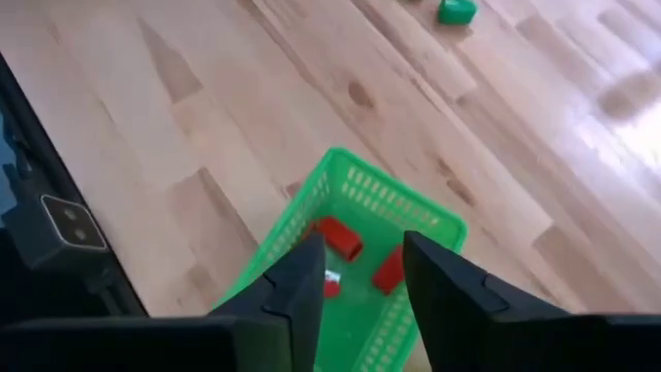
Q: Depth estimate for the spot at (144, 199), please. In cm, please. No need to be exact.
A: Roughly 28 centimeters.
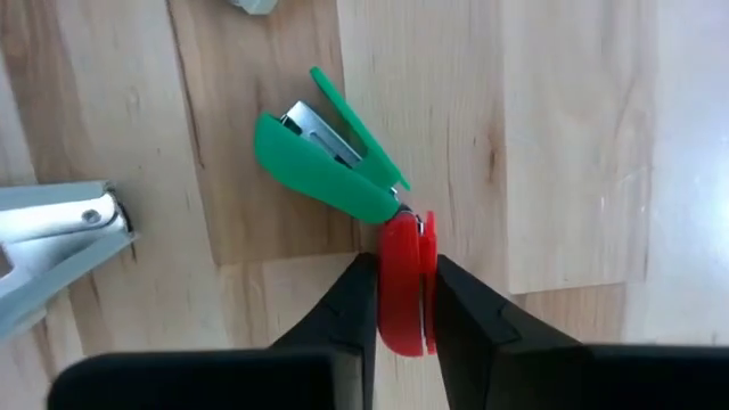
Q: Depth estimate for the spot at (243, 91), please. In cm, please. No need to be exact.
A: Roughly 9 centimeters.
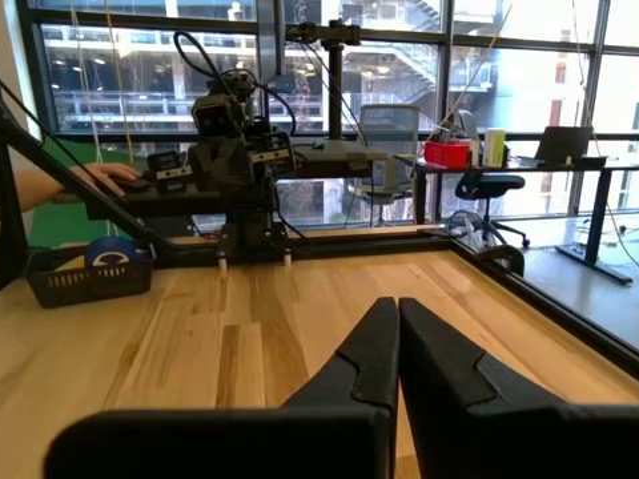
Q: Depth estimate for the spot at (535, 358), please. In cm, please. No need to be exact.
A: Roughly 45 centimeters.
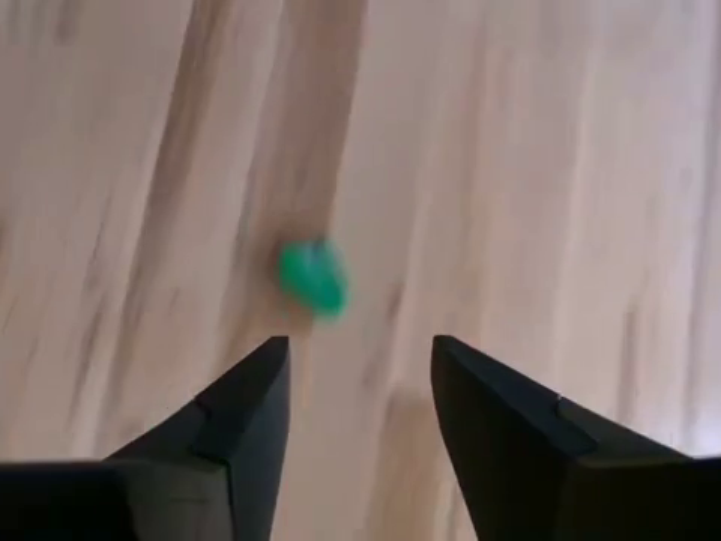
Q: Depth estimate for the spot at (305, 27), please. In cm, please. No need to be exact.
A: Roughly 25 centimeters.
